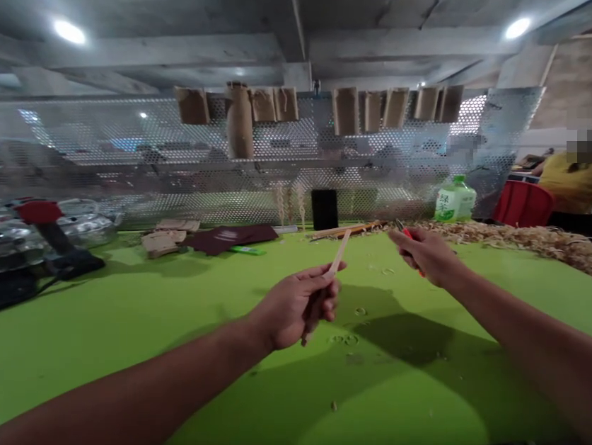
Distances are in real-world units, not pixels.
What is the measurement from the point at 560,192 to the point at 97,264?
7.379ft

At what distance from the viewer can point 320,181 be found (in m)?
1.54

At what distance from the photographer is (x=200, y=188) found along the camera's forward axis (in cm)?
261.6

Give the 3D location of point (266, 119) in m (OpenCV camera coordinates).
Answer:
(-0.075, -0.359, 0.599)

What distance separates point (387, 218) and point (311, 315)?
0.60 m

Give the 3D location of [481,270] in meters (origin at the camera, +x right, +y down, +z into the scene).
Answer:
(0.401, 0.137, 0.445)

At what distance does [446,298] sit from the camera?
362 millimetres

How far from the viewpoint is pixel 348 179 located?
1.51 meters

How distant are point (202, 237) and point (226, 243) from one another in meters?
0.11

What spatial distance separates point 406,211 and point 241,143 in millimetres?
651

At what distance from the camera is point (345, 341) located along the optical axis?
30.9 centimetres

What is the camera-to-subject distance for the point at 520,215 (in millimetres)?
1404

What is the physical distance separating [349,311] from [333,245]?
0.27 m

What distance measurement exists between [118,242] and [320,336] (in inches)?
29.29

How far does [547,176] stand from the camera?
50.39 inches

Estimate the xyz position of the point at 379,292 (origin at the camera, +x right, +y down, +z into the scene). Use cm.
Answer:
(15.4, 16.9, 40.0)

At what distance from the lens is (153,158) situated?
18.027ft

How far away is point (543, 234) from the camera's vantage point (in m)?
0.50
